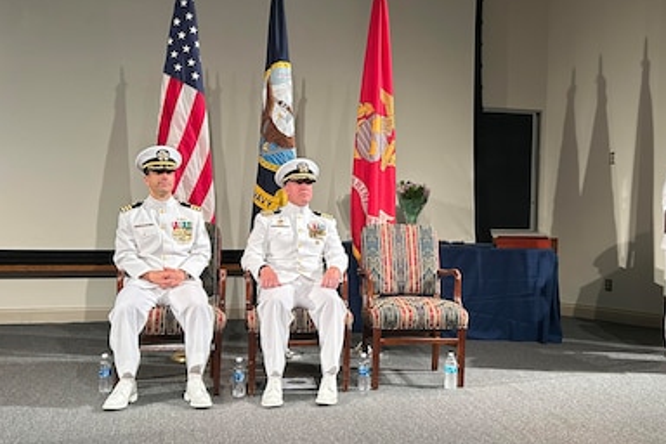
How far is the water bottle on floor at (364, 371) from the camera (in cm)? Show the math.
Opposite edges: (364, 350), (364, 393)
Actual span ≈ 24.6 cm
Span in pixels = 393 − 350 = 43 px
Focal length ≈ 840 px
Depth = focal length × actual span / span in pixels = 840 × 24.6 / 43 = 480.6 cm
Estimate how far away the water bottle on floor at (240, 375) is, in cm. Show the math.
Opposite edges: (238, 356), (239, 398)
Actual span ≈ 23.5 cm
Span in pixels = √((239 − 238)² + (398 − 356)²) = 42 px
Depth = focal length × actual span / span in pixels = 840 × 23.5 / 42 = 470.0 cm
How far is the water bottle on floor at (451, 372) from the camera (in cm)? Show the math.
Opposite edges: (450, 351), (450, 389)
Actual span ≈ 22.9 cm
Span in pixels = 389 − 351 = 38 px
Depth = focal length × actual span / span in pixels = 840 × 22.9 / 38 = 506.2 cm
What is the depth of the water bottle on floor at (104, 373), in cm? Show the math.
Opposite edges: (105, 352), (104, 395)
Actual span ≈ 23.6 cm
Span in pixels = √((105 − 104)² + (395 − 352)²) = 43 px
Depth = focal length × actual span / span in pixels = 840 × 23.6 / 43 = 461.0 cm
